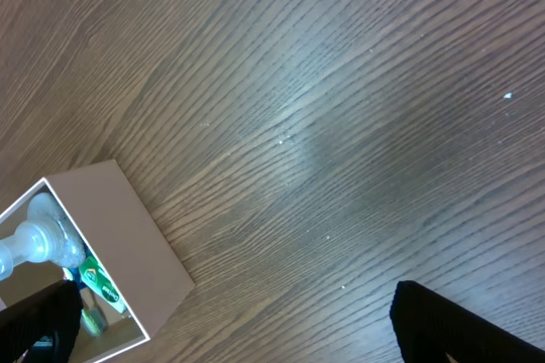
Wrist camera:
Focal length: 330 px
(1) Straight-line distance, gripper fingertips to the bottle at pixel (44,241), in millimetres? No need to be exact. Return JSON.
Solution: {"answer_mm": 272}
